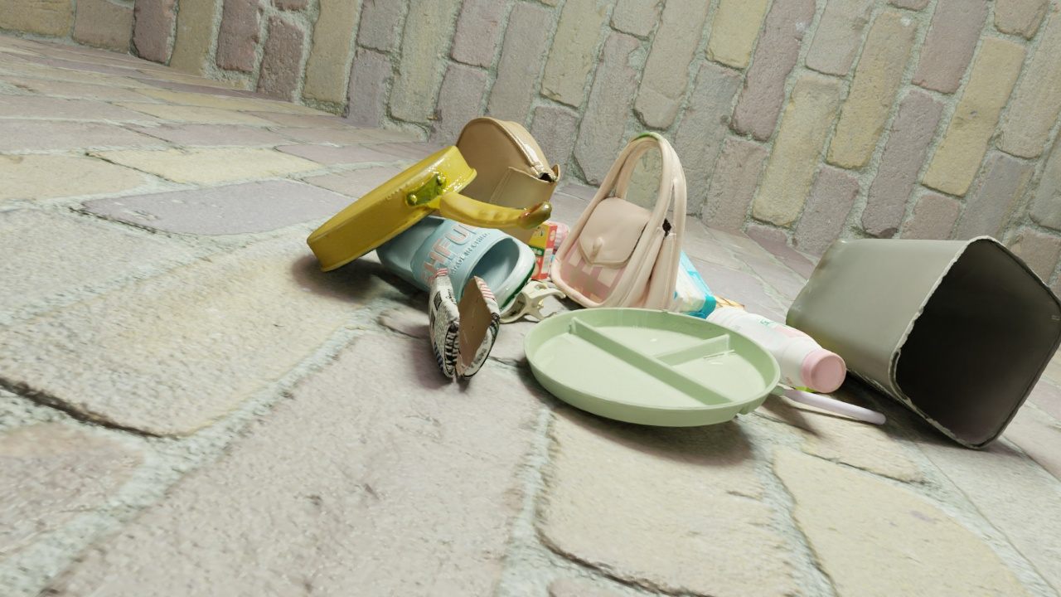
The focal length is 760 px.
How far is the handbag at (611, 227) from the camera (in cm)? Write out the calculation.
Edge pixels: (647, 132), (647, 309)
True size ≈ 22.2 cm
Apparent size = 309 - 132 = 177 px
Distance from the camera = focal length · true size / apparent size = 760 · 22.2 / 177 = 95.3 cm
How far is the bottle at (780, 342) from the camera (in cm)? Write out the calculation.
Edge pixels: (717, 306), (839, 387)
True size ≈ 15.8 cm
Apparent size = √((839 - 717)² + (387 - 306)²) = 146 px
Distance from the camera = focal length · true size / apparent size = 760 · 15.8 / 146 = 82.2 cm
